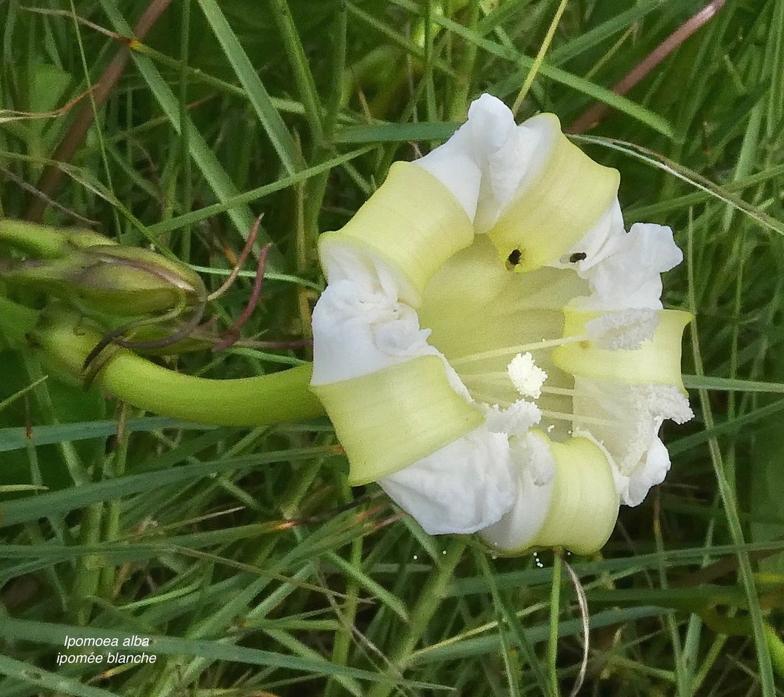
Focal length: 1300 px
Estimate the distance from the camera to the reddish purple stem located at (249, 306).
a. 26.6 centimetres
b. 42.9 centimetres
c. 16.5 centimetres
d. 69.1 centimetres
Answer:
c
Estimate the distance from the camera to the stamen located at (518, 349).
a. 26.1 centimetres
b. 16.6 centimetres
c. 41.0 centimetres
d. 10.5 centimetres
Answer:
b
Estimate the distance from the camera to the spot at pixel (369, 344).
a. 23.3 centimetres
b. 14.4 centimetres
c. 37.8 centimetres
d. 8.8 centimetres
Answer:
b
